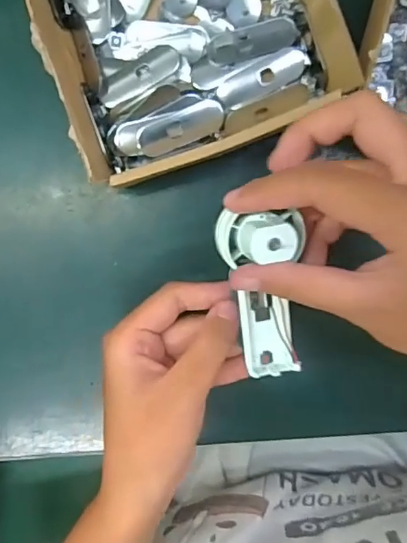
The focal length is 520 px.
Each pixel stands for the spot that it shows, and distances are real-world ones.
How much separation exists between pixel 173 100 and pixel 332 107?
0.339 ft

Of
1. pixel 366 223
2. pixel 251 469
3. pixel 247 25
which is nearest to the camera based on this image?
pixel 366 223

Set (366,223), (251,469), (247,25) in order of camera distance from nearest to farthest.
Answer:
(366,223), (247,25), (251,469)

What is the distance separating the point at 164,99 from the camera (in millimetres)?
296

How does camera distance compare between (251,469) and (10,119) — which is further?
(251,469)

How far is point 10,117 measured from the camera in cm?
31.7

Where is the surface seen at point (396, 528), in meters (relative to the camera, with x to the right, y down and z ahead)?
(0.100, 0.136, 0.287)

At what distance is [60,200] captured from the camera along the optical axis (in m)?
0.32

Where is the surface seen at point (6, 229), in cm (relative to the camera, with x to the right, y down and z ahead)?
(-12.7, -2.7, 31.8)

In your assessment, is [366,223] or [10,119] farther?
[10,119]

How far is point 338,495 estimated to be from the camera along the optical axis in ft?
1.16

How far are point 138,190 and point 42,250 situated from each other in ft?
0.24

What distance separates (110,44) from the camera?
0.30m

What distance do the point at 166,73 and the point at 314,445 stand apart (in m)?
0.30

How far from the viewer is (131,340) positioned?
0.873ft

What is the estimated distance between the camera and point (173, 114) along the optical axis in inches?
11.68

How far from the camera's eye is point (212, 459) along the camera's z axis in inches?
16.46

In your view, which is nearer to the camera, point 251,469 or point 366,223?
point 366,223

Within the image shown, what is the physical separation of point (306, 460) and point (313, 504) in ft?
0.22

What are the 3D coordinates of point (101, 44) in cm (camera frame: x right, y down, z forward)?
(-6.2, -13.5, 30.2)

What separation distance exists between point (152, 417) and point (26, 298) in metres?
0.12

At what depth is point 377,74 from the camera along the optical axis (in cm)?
30.1

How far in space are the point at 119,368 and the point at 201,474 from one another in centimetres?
19.3
